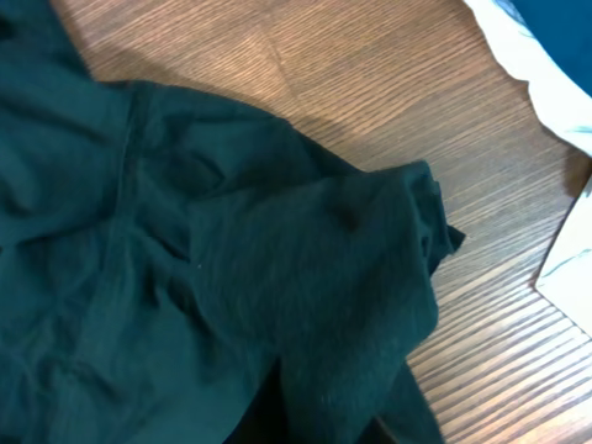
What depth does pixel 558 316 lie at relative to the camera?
25.5cm

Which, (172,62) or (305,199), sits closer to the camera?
(305,199)

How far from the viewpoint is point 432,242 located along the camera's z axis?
0.809ft

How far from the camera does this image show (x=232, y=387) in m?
0.265

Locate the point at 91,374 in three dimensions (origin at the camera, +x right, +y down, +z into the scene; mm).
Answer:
(-137, 103, 275)

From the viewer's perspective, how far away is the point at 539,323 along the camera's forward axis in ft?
0.839

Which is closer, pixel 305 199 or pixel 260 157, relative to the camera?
pixel 305 199

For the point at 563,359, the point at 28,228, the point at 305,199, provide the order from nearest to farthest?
the point at 305,199, the point at 563,359, the point at 28,228

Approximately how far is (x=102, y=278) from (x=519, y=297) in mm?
280

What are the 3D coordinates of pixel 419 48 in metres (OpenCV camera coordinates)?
(0.083, -0.116, 0.261)

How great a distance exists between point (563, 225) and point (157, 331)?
27.9 cm

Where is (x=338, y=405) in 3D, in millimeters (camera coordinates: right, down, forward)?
(7, 30, 65)

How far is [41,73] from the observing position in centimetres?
27.5

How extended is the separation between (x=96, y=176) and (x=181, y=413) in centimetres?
17.0

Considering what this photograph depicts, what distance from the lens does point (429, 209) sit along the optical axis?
0.243 metres

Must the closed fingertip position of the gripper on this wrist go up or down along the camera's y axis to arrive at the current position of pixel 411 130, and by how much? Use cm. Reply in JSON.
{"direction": "up", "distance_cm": 9.6}

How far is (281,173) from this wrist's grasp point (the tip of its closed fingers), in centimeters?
18.0

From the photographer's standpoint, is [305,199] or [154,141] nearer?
[305,199]

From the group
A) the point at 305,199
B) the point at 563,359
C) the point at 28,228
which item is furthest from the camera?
the point at 28,228

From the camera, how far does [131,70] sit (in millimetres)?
278

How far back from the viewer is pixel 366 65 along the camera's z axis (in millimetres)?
265

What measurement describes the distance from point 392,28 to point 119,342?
27.9cm

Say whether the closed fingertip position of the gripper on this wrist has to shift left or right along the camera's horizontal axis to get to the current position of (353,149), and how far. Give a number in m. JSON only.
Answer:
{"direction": "right", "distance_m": 0.034}

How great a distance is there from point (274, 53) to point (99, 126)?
0.128 meters

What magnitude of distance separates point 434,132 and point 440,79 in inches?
1.40

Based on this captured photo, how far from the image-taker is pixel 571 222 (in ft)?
0.824

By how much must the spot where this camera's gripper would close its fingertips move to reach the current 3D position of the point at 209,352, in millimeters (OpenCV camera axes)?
(-62, 51, 172)
